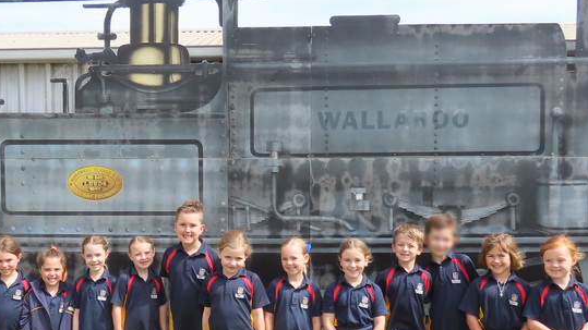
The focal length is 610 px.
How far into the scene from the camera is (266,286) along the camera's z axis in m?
4.47

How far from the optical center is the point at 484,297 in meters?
4.18

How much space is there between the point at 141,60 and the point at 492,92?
2594 millimetres

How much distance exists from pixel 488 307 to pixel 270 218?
1609mm

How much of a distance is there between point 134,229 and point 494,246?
2.56 metres

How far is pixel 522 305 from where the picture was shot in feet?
13.6

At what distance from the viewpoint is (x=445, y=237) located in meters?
4.36

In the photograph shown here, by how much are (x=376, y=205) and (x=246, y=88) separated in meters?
1.30

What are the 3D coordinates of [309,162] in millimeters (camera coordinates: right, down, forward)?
(100, -10, 4546)

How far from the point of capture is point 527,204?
463 centimetres

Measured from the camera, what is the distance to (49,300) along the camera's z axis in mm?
4086

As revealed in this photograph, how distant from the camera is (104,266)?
418 centimetres

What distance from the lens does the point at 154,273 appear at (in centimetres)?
422

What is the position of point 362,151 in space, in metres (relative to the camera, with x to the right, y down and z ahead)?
(0.49, -0.09, 4.58)

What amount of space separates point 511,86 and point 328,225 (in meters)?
1.65

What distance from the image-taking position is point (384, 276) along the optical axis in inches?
172

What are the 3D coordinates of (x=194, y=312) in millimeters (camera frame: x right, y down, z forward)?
(-692, 1023, 4094)

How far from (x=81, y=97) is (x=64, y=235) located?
42.9 inches
